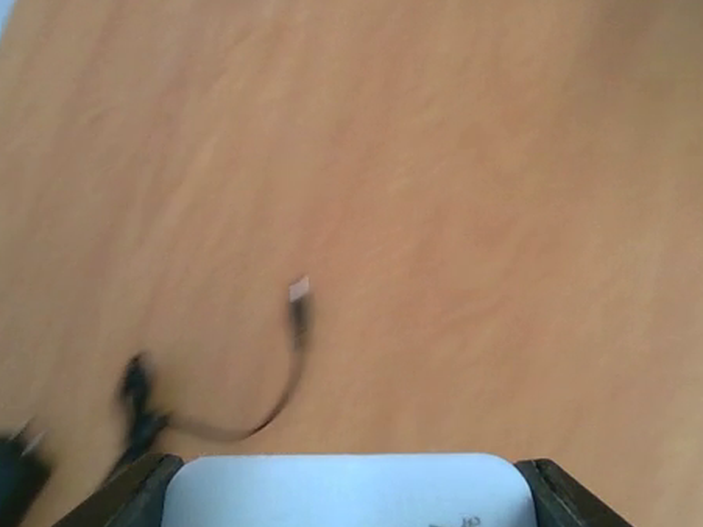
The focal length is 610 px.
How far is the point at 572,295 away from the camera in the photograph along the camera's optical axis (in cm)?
27.9

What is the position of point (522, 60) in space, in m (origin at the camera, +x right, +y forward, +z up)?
(0.088, 0.313, 0.104)

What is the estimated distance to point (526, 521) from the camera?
8.1cm

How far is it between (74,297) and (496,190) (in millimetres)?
246

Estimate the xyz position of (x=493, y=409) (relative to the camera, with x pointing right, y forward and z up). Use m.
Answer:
(0.065, 0.277, -0.066)

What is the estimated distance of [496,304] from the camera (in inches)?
11.32

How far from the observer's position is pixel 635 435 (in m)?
0.259

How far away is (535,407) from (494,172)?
114mm

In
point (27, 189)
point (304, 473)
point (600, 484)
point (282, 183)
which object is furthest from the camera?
point (27, 189)

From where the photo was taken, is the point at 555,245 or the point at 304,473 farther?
the point at 555,245

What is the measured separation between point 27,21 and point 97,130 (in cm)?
11.5

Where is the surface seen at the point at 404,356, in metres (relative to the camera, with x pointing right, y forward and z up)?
(0.026, 0.294, -0.045)

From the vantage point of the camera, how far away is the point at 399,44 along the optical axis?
334mm

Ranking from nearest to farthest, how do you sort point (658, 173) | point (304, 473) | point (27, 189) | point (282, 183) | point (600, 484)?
1. point (304, 473)
2. point (600, 484)
3. point (658, 173)
4. point (282, 183)
5. point (27, 189)

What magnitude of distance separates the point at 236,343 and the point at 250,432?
46 mm

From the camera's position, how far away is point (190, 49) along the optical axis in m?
0.373

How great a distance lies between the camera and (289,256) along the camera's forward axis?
0.323 meters

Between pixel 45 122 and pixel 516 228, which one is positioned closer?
pixel 516 228

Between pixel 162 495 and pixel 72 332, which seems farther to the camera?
pixel 72 332

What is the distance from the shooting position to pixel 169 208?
351 millimetres

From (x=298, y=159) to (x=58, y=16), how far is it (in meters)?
0.217

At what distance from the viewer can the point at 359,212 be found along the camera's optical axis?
31.8 cm

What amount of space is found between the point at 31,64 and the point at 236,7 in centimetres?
15.2
